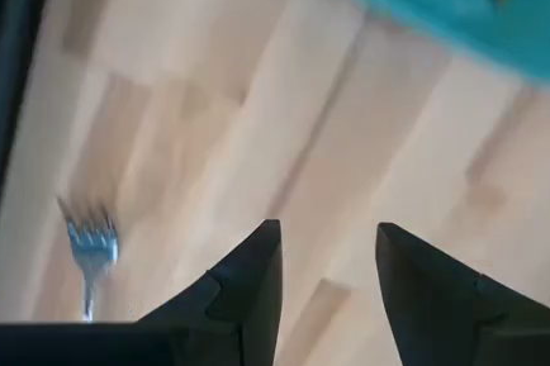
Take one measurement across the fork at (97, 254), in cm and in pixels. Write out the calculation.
Actual span ≈ 2.5 cm
Opposite edges: (75, 259), (118, 250)
Span in the image = √((118 - 75)² + (259 - 250)²) = 44 px
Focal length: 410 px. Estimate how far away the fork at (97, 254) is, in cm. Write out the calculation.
Distance from the camera = focal length × actual span / span in the image = 410 × 2.5 / 44 = 23.3 cm
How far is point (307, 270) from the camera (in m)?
0.255
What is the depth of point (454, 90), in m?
0.217
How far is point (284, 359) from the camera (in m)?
0.284
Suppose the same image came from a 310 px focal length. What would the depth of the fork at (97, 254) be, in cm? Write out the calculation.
Distance from the camera = focal length × actual span / span in the image = 310 × 2.5 / 44 = 17.6 cm
